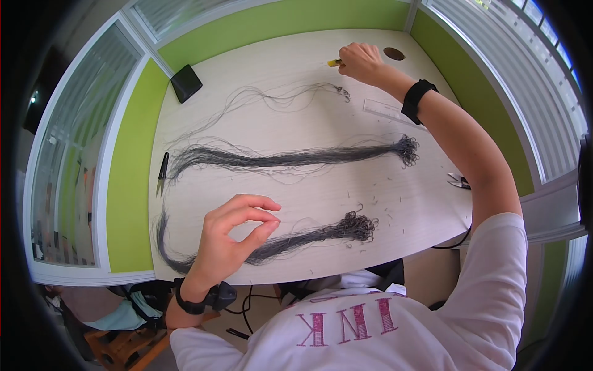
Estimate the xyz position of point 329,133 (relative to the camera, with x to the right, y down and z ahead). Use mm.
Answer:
(44, -90, 338)

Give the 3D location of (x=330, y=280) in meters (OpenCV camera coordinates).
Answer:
(0.058, 0.225, 0.394)

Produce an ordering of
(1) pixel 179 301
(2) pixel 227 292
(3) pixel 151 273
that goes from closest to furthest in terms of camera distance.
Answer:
(1) pixel 179 301 < (2) pixel 227 292 < (3) pixel 151 273

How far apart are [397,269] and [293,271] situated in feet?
1.14

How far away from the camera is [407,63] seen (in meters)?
0.37

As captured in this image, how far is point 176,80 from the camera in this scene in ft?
1.39

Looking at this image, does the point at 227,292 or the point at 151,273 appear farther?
the point at 151,273

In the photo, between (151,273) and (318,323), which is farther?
(151,273)

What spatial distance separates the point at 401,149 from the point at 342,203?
0.491 ft

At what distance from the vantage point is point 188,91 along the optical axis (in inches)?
15.88

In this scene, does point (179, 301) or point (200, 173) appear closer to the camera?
point (179, 301)

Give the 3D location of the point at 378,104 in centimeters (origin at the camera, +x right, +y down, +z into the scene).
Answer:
(15.0, -15.9, 34.4)

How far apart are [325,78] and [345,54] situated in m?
0.10

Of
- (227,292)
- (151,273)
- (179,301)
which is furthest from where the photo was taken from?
(151,273)

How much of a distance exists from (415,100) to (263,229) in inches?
9.86

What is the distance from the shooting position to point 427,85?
201mm

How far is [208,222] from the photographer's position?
0.593 feet

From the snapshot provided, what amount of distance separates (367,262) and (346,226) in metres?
0.07

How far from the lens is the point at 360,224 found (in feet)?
0.94

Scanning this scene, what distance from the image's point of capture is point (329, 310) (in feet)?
0.72

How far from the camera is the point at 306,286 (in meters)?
0.39

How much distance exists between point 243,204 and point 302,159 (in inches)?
5.76

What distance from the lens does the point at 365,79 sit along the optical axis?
26.8cm
